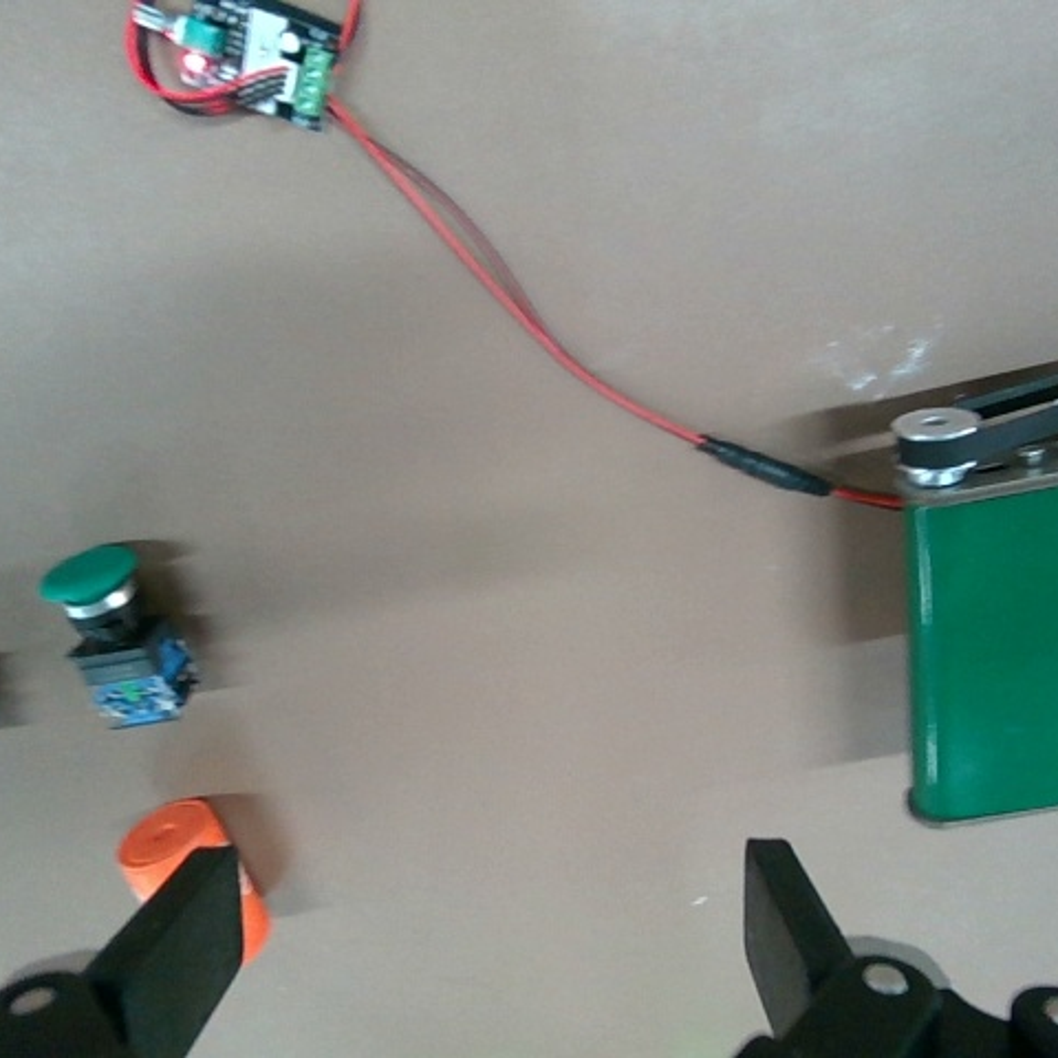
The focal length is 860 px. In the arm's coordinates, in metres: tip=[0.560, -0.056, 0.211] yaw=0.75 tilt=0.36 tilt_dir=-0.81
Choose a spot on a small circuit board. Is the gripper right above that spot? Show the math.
Small circuit board: pixel (236, 45)
Where the gripper would land: (522, 460)
Error right in the image: about -0.090 m
Error up in the image: about 0.155 m
Image right, in the arm's axes = (cos(yaw), sin(yaw)) = (cos(0.75), sin(0.75)) = (0.732, 0.682)
Image up, in the arm's axes = (-sin(yaw), cos(yaw)) = (-0.682, 0.732)
Move = error right * image right + error up * image up = -0.090 * (0.732, 0.682) + 0.155 * (-0.682, 0.732) = (-0.172, 0.052) m
Goal = tip + move = (0.560, -0.056) + (-0.172, 0.052) = (0.388, -0.004) m
Distance to move = sqrt((-0.172)^2 + 0.052^2) = 0.180 m
Lined up (within 0.02 m)? 0.180 >= 0.02, so no
